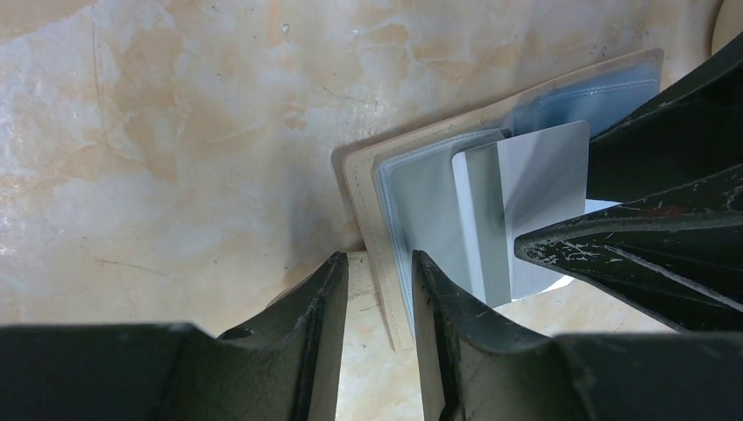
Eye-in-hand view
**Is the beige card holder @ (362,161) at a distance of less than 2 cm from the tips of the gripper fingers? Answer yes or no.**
no

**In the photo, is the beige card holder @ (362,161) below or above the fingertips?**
above

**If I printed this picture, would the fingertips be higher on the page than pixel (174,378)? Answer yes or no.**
yes

